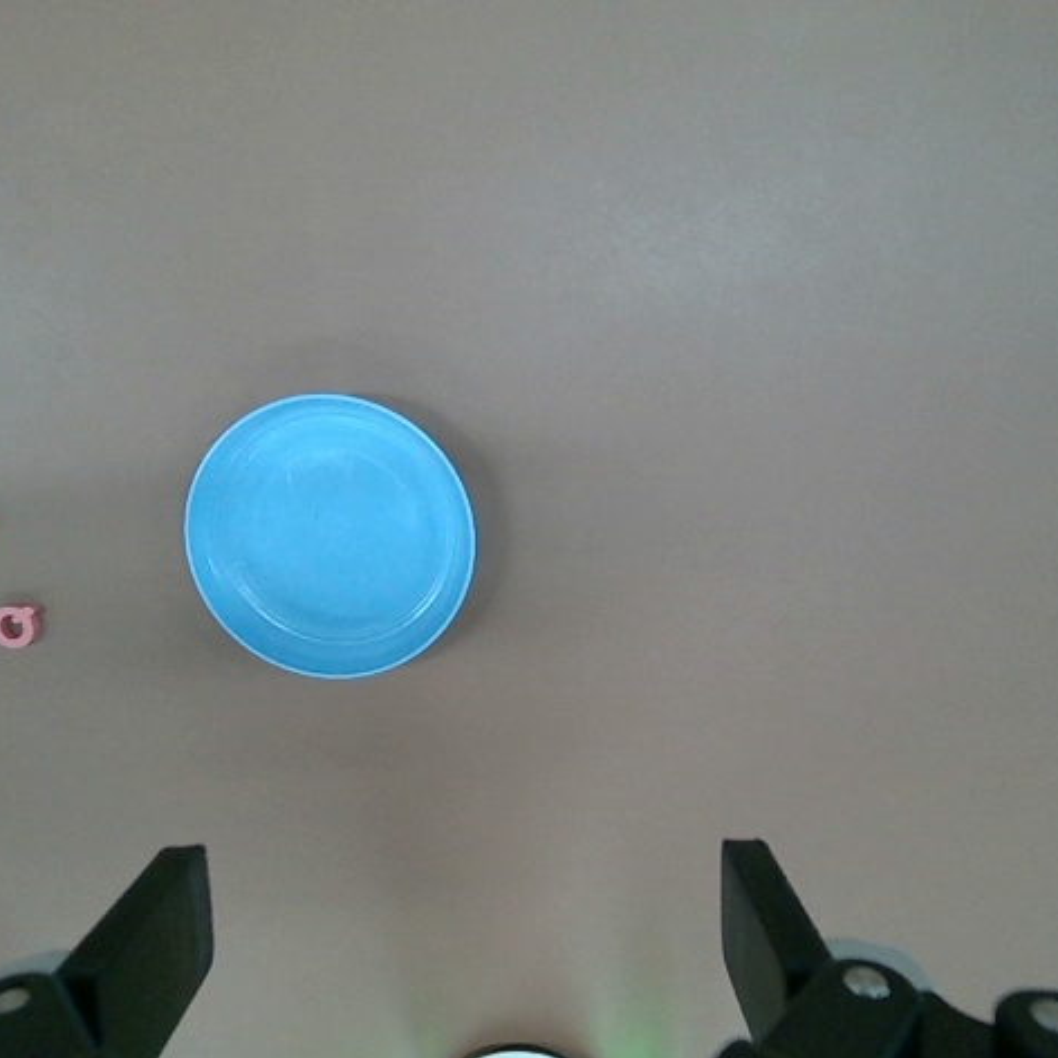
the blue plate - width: 19.6cm.
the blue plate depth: 60.8cm.
